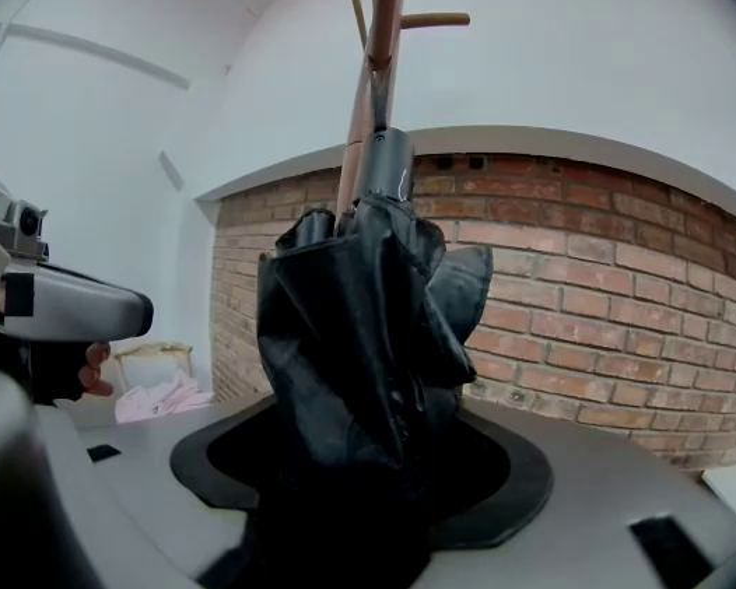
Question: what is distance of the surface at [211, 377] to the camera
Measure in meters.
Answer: The camera is 1.062 meters from the surface at [211, 377].

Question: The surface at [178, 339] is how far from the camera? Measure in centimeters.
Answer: Approximately 89.1 centimeters.

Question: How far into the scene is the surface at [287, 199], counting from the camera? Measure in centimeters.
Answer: It's 71.0 centimeters away.

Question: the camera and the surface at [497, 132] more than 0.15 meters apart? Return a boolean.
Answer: true

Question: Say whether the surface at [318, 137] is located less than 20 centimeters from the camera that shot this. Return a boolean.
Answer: false

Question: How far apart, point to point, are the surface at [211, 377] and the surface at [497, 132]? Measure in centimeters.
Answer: Around 161.6 centimeters, point to point.

